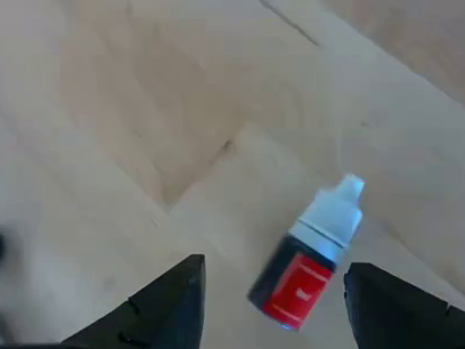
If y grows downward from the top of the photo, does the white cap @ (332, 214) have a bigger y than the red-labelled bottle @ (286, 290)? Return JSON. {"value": "no"}
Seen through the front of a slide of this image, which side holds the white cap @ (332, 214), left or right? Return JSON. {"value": "right"}
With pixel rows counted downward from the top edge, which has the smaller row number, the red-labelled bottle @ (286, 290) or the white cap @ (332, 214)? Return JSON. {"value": "the white cap"}
